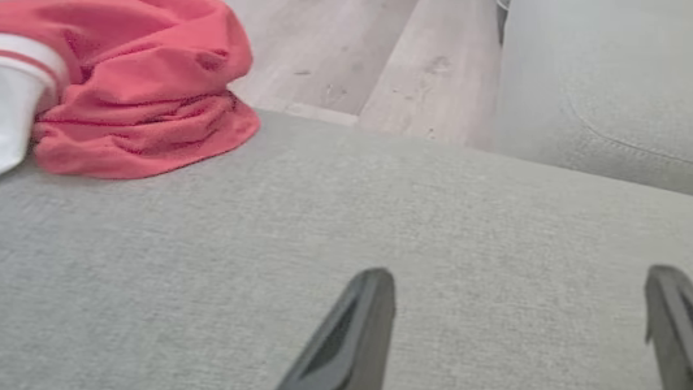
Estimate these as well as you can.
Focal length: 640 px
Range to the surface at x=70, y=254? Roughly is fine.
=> ~0.29 m
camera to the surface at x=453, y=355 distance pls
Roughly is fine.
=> ~0.24 m
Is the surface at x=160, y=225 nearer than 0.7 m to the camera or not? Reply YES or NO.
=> YES
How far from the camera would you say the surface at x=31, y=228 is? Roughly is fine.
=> ~0.30 m
